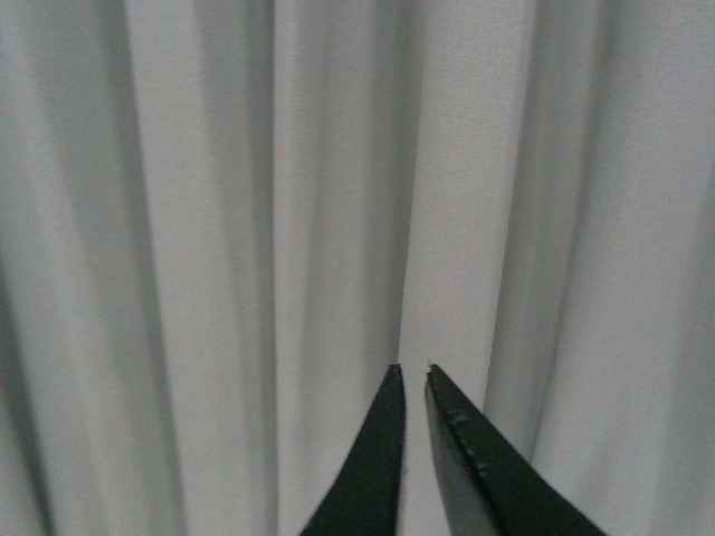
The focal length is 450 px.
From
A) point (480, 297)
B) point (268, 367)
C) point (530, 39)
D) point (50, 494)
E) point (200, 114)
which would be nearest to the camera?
point (530, 39)

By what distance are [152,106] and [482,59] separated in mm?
191

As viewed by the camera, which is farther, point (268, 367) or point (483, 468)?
point (268, 367)

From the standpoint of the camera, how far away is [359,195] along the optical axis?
291 mm

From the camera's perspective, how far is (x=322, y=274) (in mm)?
301

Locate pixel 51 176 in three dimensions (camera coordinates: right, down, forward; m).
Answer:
(-0.196, -0.062, 0.283)

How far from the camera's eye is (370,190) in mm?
291

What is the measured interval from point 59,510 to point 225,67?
389 mm

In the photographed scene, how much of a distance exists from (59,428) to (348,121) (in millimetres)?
321

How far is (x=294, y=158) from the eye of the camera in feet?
0.91

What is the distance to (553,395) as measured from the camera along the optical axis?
35.9cm

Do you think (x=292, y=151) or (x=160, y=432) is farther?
(x=160, y=432)

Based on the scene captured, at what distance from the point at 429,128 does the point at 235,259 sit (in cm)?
15.2

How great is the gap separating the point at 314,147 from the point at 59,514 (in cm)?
38.0

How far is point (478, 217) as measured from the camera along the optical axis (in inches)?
11.24

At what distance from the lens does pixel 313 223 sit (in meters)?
0.29

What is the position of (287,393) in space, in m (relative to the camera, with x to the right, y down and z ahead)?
(-0.052, 0.089, 0.328)

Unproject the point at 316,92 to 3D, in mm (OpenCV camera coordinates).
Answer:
(-25, -109, 266)

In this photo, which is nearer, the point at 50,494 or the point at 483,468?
the point at 483,468

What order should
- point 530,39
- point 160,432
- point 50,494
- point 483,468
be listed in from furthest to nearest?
point 50,494 > point 160,432 > point 530,39 > point 483,468

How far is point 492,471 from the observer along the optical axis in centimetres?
6.7

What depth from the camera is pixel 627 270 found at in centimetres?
30.3
